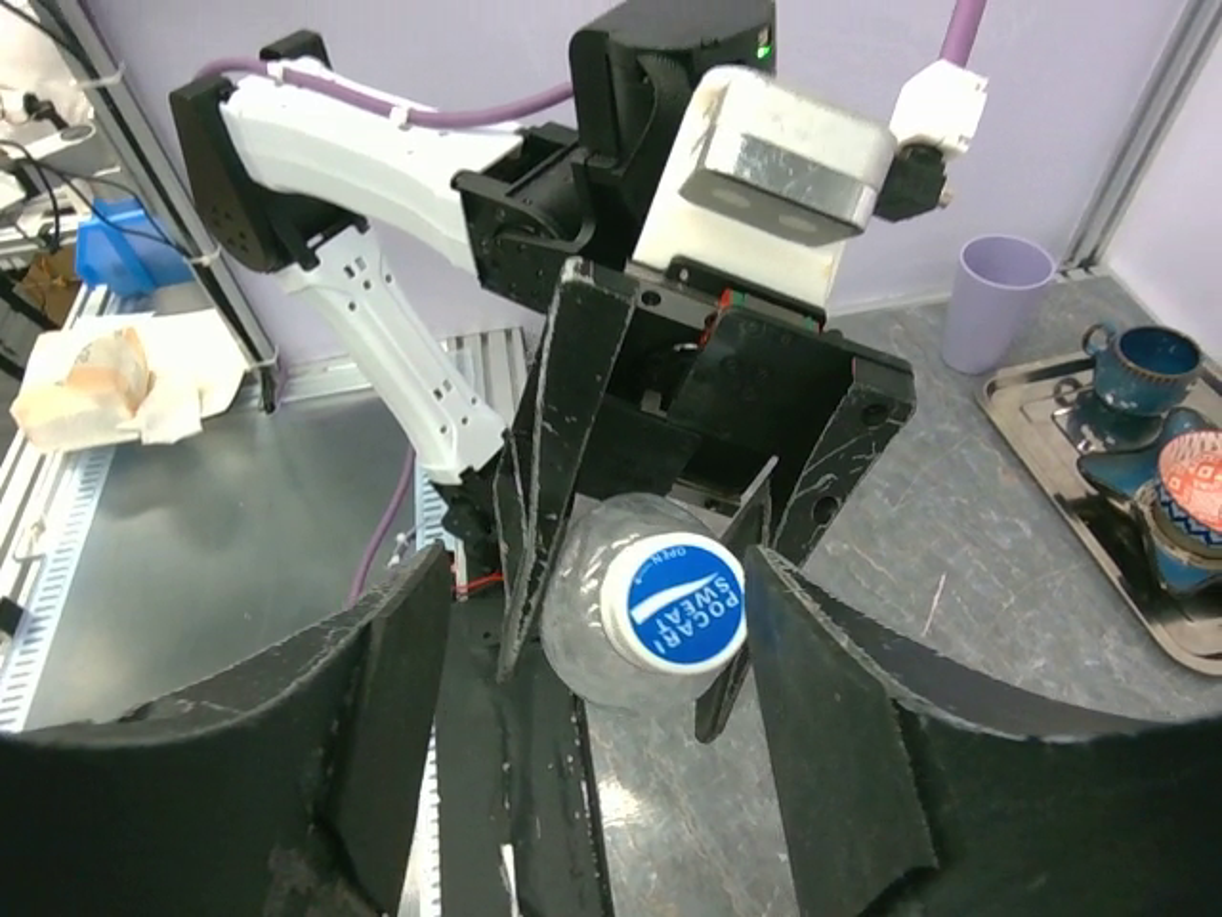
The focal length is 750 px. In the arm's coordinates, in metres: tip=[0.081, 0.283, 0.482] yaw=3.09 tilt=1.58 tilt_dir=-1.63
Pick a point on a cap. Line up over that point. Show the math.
Cap: pixel (673, 598)
Where the gripper would land: (605, 620)
Offset right in the image ≈ 0.015 m
Offset up in the image ≈ -0.002 m
Image right, in the arm's axes = (cos(yaw), sin(yaw)) = (cos(3.09), sin(3.09)) = (-0.999, 0.052)
Image up, in the arm's axes = (-sin(yaw), cos(yaw)) = (-0.052, -0.999)
Move = offset right * image right + offset up * image up = 0.015 * (-0.999, 0.052) + (-0.002) * (-0.052, -0.999) = (-0.015, 0.003) m
Target = tip + move = (0.081, 0.283) + (-0.015, 0.003) = (0.066, 0.286) m
Length of the move = sqrt((-0.015)^2 + 0.003^2) = 0.015 m
Lined up before the move (within 0.02 m)? 0.015 < 0.02, so yes
